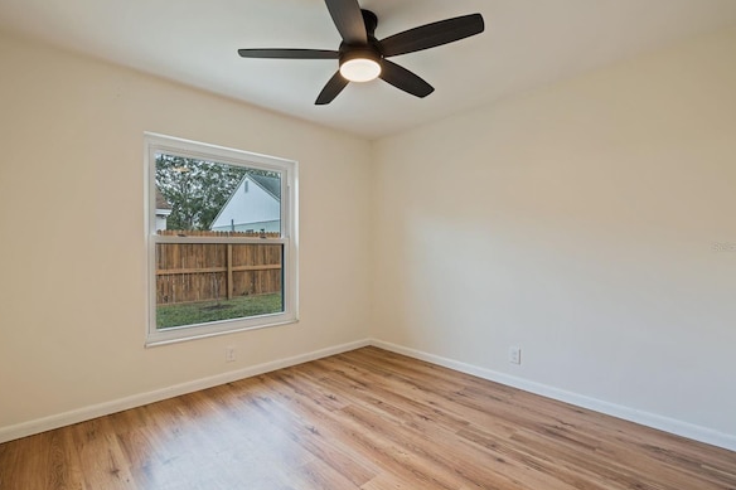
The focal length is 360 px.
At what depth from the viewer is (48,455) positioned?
198cm

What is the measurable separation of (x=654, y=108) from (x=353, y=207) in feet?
8.87

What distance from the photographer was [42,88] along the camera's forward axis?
7.34 ft

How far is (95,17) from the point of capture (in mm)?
1980

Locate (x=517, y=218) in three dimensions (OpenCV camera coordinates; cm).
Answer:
(125, -22, 311)

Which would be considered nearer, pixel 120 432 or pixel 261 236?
pixel 120 432

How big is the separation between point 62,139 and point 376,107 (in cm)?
237

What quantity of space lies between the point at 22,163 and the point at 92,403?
5.37ft

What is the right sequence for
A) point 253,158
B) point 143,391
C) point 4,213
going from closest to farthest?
1. point 4,213
2. point 143,391
3. point 253,158

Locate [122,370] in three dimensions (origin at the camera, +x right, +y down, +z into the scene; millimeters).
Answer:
(-1775, 910, 2547)

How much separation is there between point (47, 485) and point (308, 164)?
3.00 metres

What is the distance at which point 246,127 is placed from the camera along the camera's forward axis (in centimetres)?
322

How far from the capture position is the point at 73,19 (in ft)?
6.55

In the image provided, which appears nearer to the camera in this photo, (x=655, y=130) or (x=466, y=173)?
(x=655, y=130)

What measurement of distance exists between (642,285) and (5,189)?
4.10 m

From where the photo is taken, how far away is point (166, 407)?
2595 millimetres

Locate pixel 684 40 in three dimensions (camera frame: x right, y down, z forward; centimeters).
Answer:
(196, -127, 234)

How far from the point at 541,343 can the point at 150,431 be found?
114 inches

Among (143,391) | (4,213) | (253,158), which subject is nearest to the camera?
(4,213)

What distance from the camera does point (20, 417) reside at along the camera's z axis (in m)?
2.16

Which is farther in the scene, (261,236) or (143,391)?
(261,236)

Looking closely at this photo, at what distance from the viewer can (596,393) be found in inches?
106

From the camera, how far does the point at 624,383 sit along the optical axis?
2572mm
